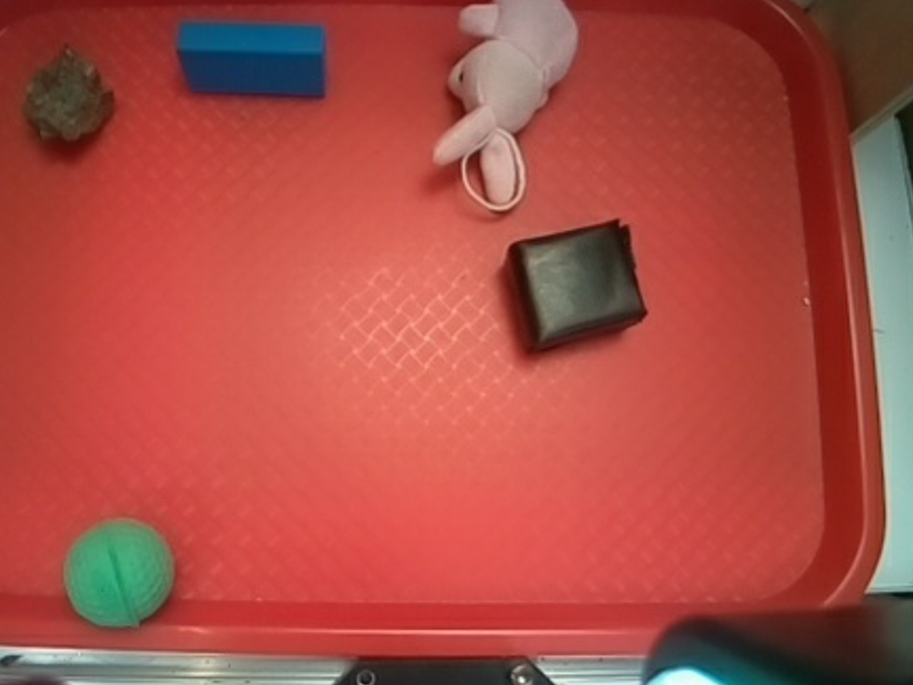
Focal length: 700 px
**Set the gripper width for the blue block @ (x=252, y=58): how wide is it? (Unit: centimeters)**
3.0 centimeters

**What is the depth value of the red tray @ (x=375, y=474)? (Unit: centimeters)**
31.3 centimeters

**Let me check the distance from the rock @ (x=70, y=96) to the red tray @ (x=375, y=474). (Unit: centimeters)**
21.9 centimeters

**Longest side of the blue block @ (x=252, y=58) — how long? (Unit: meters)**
0.065 meters

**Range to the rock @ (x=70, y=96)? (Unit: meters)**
0.305 meters

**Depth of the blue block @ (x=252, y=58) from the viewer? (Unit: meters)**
0.307 meters

